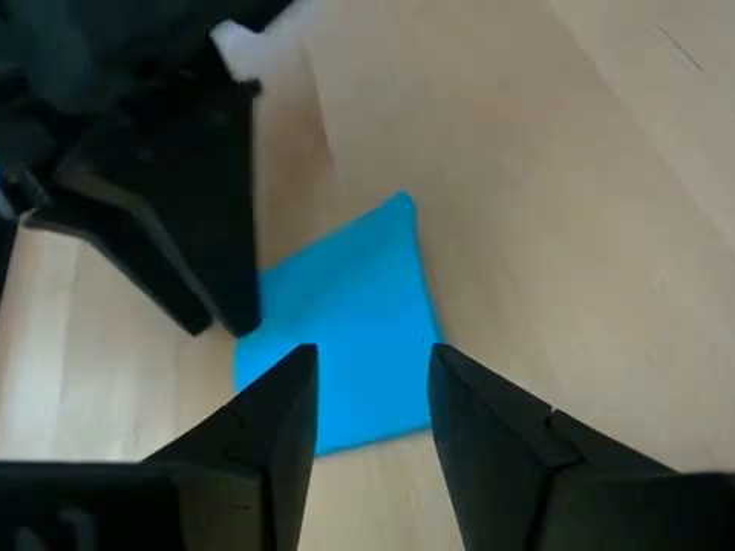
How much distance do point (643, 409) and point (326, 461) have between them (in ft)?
0.288

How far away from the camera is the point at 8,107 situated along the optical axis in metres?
0.133

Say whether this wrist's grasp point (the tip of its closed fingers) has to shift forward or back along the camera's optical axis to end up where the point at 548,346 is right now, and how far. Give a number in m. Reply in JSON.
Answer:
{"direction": "forward", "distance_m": 0.022}

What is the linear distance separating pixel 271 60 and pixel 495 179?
0.520 ft

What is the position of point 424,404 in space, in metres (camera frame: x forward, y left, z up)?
(0.142, -0.016, -0.037)

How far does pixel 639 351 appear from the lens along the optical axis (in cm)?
12.1

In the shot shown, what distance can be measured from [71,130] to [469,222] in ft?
0.416

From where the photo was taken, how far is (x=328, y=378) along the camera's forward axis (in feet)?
0.532

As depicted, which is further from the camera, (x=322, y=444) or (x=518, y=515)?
(x=322, y=444)

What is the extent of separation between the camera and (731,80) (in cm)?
13.4

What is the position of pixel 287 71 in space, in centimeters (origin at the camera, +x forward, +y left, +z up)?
(24.7, 4.1, 10.3)

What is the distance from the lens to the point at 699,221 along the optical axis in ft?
0.411

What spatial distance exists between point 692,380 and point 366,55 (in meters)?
0.174

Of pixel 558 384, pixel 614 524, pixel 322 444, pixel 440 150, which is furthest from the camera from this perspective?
pixel 440 150

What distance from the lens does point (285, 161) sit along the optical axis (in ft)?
0.722

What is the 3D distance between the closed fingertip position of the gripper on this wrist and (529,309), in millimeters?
52

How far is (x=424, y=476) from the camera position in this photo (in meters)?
0.135

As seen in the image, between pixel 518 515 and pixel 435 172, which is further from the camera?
pixel 435 172

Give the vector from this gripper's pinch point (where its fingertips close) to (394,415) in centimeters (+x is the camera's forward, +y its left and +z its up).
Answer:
(3.6, -0.6, -2.1)

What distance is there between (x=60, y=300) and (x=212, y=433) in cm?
28.1

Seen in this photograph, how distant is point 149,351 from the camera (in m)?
0.222

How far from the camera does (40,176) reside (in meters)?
0.173

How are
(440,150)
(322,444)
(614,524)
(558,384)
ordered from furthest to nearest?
(440,150), (322,444), (558,384), (614,524)

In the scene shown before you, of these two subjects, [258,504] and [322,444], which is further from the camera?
[322,444]

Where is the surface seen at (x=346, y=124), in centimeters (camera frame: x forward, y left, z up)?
(20.7, 0.9, 6.3)

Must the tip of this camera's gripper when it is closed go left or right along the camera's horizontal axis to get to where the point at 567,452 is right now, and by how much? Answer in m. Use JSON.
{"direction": "right", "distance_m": 0.023}

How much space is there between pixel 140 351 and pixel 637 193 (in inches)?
8.18
